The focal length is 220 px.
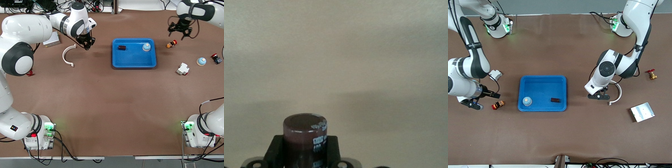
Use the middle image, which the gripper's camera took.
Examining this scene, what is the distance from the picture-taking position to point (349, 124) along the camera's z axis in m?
0.249

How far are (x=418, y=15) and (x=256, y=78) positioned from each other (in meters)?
0.181

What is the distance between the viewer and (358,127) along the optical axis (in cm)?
25.0

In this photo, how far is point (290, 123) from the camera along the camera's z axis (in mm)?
145

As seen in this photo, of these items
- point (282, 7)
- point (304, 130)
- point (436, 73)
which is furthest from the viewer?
point (436, 73)

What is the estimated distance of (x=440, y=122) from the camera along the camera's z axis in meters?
0.252

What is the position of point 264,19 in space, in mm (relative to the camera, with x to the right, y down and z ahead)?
(-75, -67, 221)

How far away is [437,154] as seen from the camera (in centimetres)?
26.0

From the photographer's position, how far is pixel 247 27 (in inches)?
8.74

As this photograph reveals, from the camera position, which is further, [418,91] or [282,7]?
[418,91]

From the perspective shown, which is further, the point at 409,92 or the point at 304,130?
the point at 409,92

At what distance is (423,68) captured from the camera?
0.781ft

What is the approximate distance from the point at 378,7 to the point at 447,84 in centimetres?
10.9

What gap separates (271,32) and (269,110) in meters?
0.086

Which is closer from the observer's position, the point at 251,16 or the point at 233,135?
the point at 251,16

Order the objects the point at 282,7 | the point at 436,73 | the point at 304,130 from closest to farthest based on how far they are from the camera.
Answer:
1. the point at 304,130
2. the point at 282,7
3. the point at 436,73

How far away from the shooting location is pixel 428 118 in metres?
0.251

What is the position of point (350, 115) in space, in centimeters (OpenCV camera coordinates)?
(1.6, 3.4, 24.7)

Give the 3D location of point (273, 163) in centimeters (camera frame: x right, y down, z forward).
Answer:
(-3.6, 4.6, 12.6)

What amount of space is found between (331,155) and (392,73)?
0.133m

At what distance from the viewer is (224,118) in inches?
9.55

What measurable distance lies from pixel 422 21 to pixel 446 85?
73mm

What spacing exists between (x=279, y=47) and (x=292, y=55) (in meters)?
0.016
